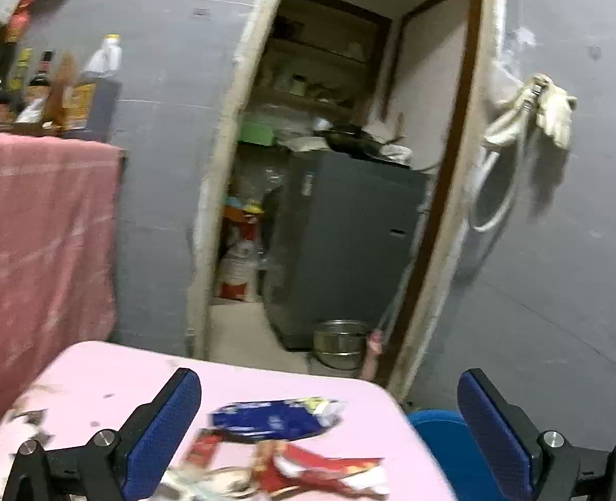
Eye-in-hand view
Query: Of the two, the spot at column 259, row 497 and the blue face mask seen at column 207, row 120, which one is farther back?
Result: Not found.
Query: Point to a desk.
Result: column 130, row 373
